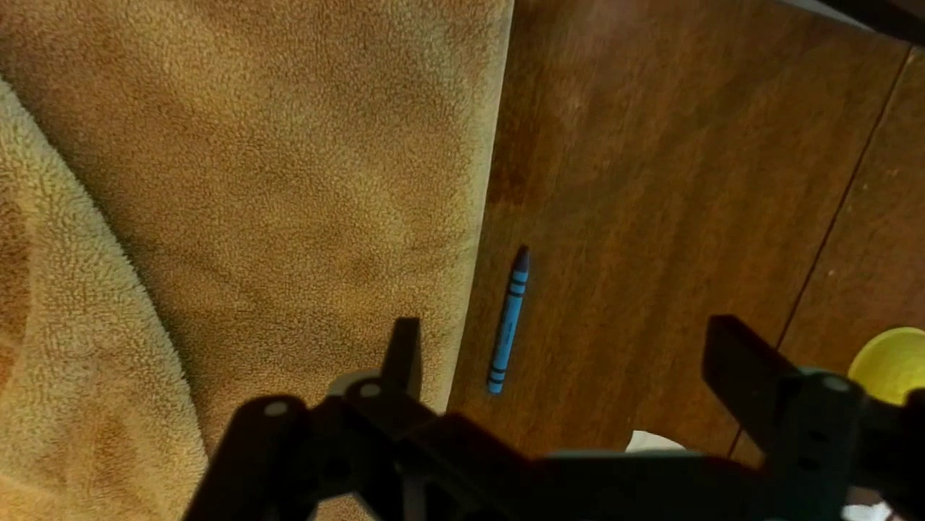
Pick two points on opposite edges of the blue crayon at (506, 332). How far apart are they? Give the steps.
Real size ≈ 8.5 cm
Edge pixels: (492, 393), (526, 246)
Size in pixels = sqrt((526 - 492)^2 + (393 - 246)^2) = 151 px
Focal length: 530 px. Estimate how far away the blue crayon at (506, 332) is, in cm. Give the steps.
Depth = focal length * real size / size in pixels = 530 * 8.5 / 151 = 29.8 cm
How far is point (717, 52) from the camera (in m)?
0.26
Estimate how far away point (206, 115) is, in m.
0.24
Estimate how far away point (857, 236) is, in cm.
29.6
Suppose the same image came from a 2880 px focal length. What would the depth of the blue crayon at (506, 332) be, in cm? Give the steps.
Depth = focal length * real size / size in pixels = 2880 * 8.5 / 151 = 162.1 cm
